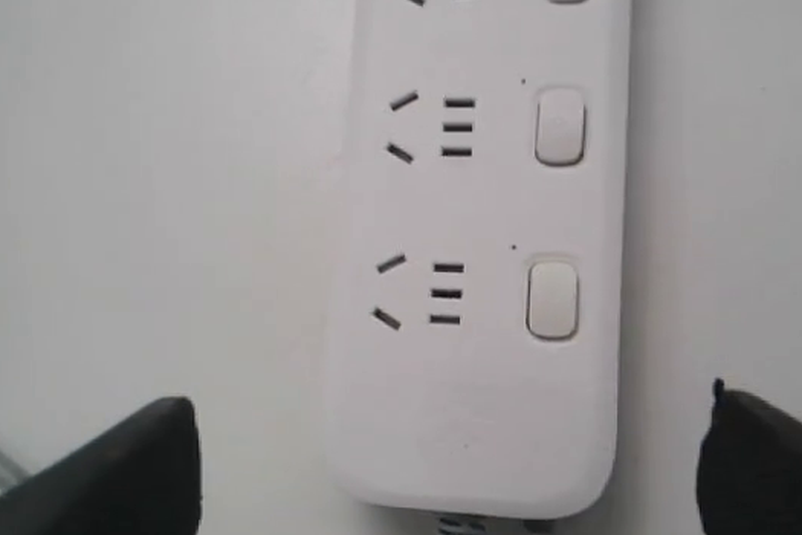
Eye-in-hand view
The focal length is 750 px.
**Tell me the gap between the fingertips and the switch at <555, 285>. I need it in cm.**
6.8 centimeters.

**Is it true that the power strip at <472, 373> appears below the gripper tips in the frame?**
No.

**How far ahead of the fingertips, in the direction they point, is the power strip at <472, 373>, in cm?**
5.5 centimeters.

